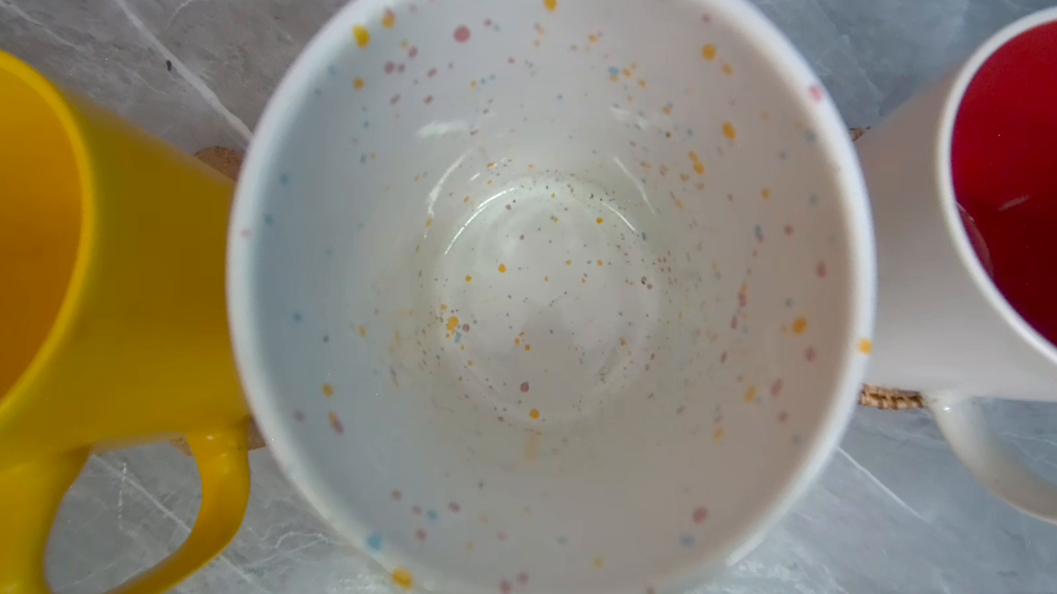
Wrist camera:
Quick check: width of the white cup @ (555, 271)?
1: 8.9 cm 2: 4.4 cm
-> 1
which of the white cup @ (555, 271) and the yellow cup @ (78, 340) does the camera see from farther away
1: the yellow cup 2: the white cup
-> 2
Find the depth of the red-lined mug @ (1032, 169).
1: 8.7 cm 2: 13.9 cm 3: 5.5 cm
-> 2
